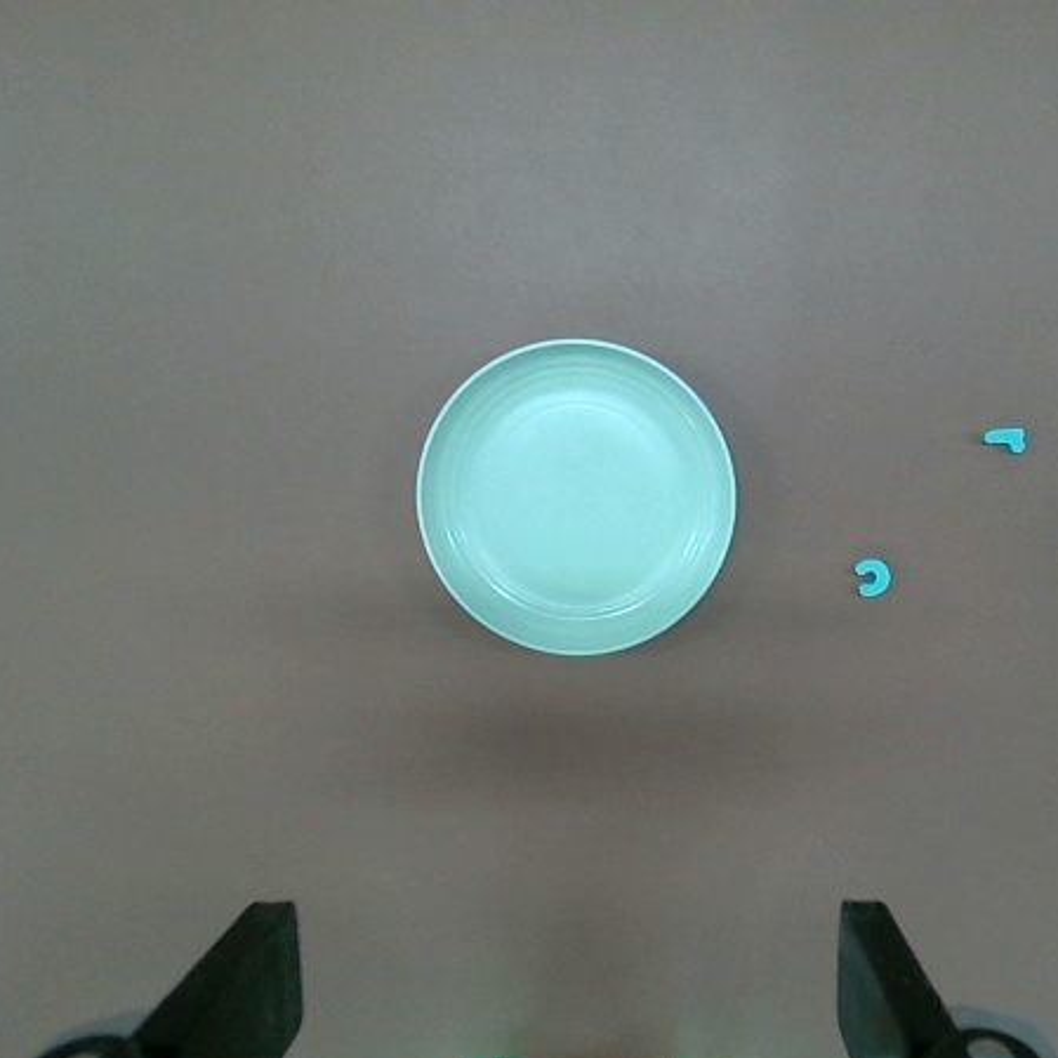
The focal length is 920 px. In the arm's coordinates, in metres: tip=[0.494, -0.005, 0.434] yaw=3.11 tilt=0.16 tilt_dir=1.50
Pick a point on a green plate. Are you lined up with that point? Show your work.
Green plate: at (578, 488)
Where the gripper would land: (616, 506)
Gap right in the image: about -0.023 m
Gap up in the image: about 0.011 m
Image right, in the arm's axes = (cos(yaw), sin(yaw)) = (cos(3.11), sin(3.11)) = (-1.000, 0.032)
Image up, in the arm's axes = (-sin(yaw), cos(yaw)) = (-0.032, -1.000)
Move = gap right * image right + gap up * image up = -0.023 * (-1.000, 0.032) + 0.011 * (-0.032, -1.000) = (0.023, -0.012) m
Goal = tip + move = (0.494, -0.005) + (0.023, -0.012) = (0.517, -0.017) m
Distance to move = sqrt(0.023^2 + (-0.012)^2) = 0.026 m
Lined up (within 0.02 m)? 0.026 >= 0.02, so no
